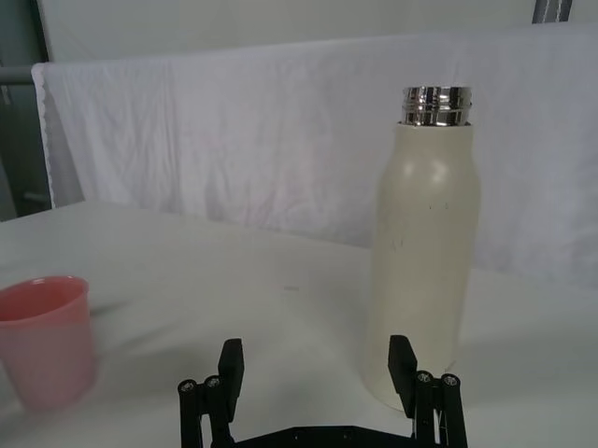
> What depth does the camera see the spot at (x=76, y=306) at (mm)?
265 millimeters.
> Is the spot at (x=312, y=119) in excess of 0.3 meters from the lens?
yes
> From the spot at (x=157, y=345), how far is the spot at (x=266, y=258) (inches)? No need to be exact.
The distance is about 9 inches.
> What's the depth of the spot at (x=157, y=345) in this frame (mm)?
Approximately 351 millimeters.
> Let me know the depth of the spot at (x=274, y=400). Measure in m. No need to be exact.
It's roughly 0.29 meters from the lens.
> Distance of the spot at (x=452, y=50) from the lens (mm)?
Roughly 492 millimeters.
